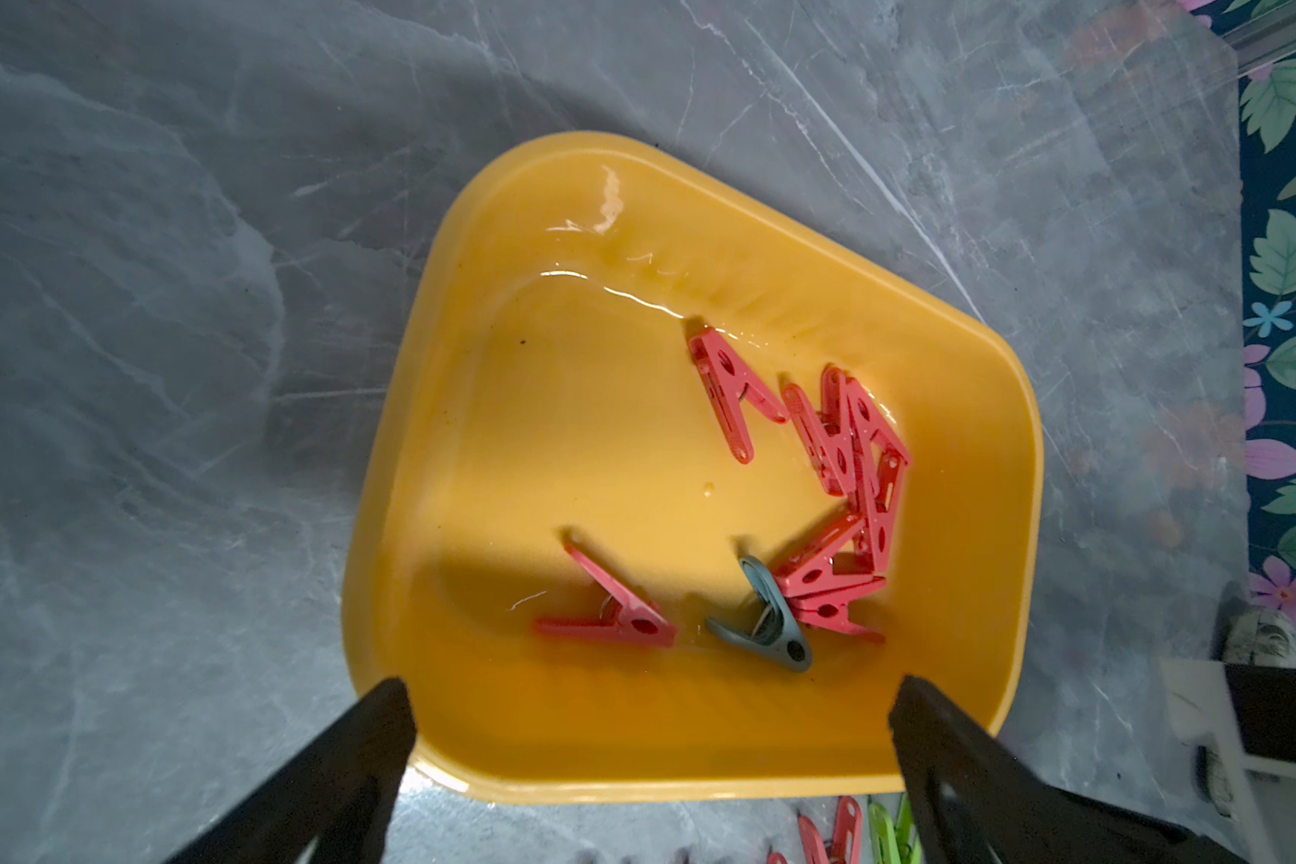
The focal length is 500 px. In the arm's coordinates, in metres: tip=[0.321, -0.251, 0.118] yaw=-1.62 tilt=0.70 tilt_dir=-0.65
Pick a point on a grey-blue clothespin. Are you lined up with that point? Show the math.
Grey-blue clothespin: pixel (777, 639)
Spot straight below the gripper: (547, 590)
Gap right in the picture ≈ 0.095 m
Gap up in the picture ≈ -0.026 m
Picture right, in the arm's axes = (cos(yaw), sin(yaw)) = (cos(-1.62), sin(-1.62)) = (-0.049, -0.999)
Picture up, in the arm's axes = (-sin(yaw), cos(yaw)) = (0.999, -0.049)
Move = gap right × picture right + gap up × picture up = 0.095 × (-0.049, -0.999) + (-0.026) × (0.999, -0.049) = (-0.031, -0.094) m
Target = tip + move = (0.321, -0.251) + (-0.031, -0.094) = (0.290, -0.345) m
Length of the move = √((-0.031)² + (-0.094)²) = 0.099 m
Lined up (within 0.02 m)? 0.099 ≥ 0.02, so no
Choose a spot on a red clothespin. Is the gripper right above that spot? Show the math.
Red clothespin: pixel (732, 383)
Spot straight below the gripper: (547, 590)
Gap right in the picture ≈ 0.073 m
Gap up in the picture ≈ 0.076 m
Picture right, in the arm's axes = (cos(yaw), sin(yaw)) = (cos(-1.62), sin(-1.62)) = (-0.049, -0.999)
Picture up, in the arm's axes = (-sin(yaw), cos(yaw)) = (0.999, -0.049)
Move = gap right × picture right + gap up × picture up = 0.073 × (-0.049, -0.999) + 0.076 × (0.999, -0.049) = (0.072, -0.077) m
Target = tip + move = (0.321, -0.251) + (0.072, -0.077) = (0.393, -0.328) m
Length of the move = √(0.072² + (-0.077)²) = 0.105 m
Lined up (within 0.02 m)? 0.105 ≥ 0.02, so no
